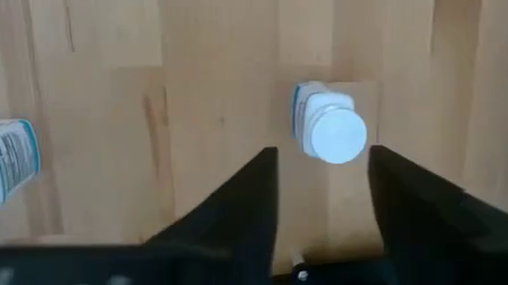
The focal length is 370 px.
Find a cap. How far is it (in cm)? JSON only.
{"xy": [338, 128], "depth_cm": 24.7}
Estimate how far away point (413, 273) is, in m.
0.080
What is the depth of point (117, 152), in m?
0.310
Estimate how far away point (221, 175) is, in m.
0.328
